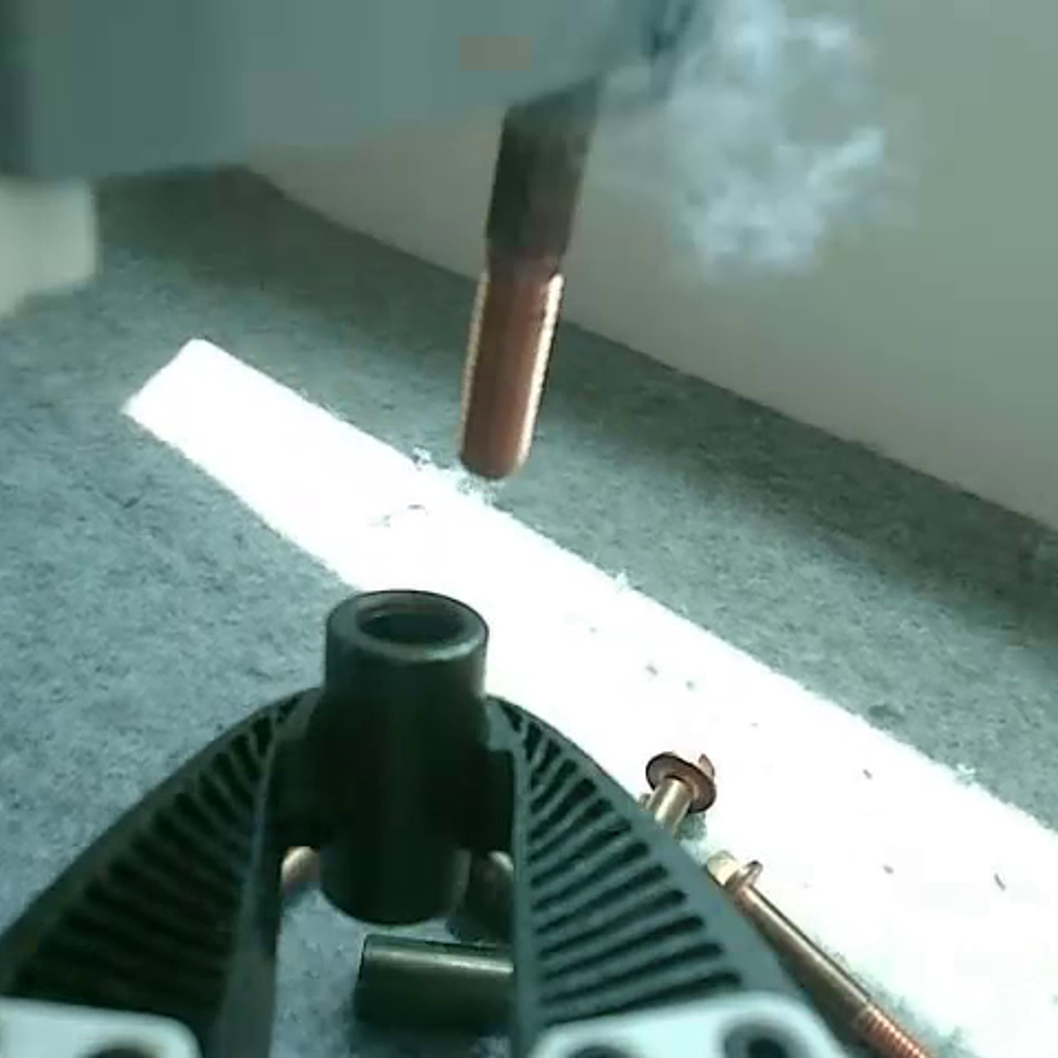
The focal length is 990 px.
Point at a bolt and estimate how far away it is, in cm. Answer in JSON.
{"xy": [682, 787], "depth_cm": 27.2}
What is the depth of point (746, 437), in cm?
47.2
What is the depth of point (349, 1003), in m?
0.225
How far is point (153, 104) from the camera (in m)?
0.060
